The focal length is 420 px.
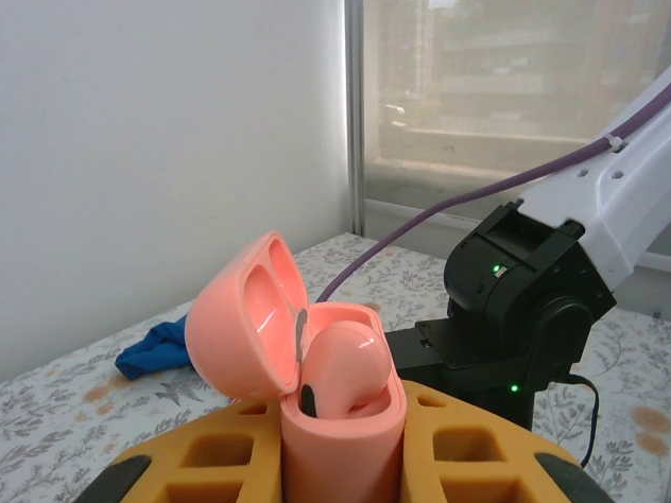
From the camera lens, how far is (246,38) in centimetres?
77.1

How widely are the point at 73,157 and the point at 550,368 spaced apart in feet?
2.19

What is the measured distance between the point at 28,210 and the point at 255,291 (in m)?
0.66

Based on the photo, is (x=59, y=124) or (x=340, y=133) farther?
(x=340, y=133)

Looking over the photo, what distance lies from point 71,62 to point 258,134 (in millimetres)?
342

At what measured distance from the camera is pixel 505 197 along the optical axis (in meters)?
0.88

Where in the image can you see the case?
(342, 433)

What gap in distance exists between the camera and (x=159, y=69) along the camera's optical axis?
26.43 inches

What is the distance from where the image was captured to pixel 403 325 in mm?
673

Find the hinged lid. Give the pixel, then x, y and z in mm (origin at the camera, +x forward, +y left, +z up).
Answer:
(245, 316), at (63, 13, -10)

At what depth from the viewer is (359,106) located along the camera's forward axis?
98.8 cm

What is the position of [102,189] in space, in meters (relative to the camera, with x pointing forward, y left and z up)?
(0.650, 0.367, 0.098)

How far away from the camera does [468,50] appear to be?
0.82 m

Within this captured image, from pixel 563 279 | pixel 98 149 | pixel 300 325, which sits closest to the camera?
pixel 300 325

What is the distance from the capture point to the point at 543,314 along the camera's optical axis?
0.691 feet

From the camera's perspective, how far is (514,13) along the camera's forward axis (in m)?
0.76

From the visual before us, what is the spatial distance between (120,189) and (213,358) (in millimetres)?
700

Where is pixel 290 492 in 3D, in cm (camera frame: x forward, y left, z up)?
(7.2, 0.8, -4.2)
